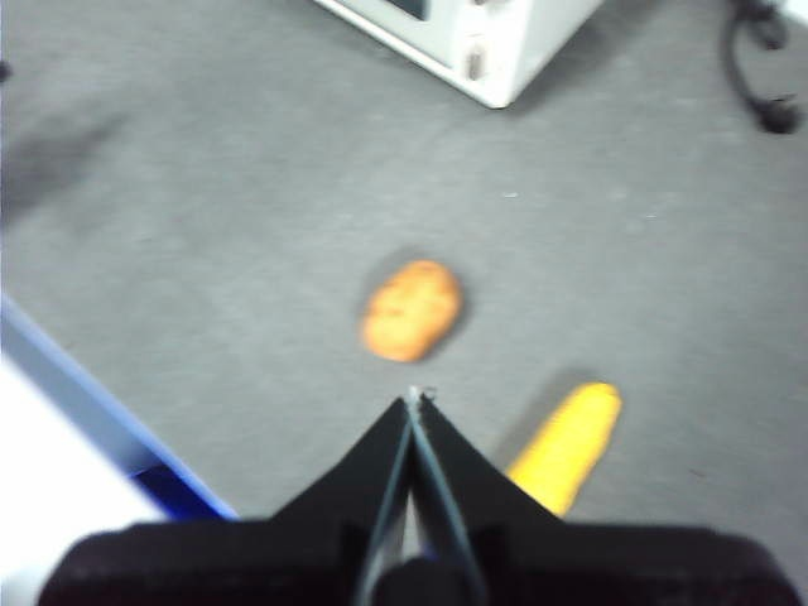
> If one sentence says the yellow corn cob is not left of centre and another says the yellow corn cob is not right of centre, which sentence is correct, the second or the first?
the first
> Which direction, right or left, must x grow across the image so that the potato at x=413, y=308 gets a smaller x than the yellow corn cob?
right
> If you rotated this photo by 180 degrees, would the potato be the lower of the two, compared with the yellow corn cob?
yes
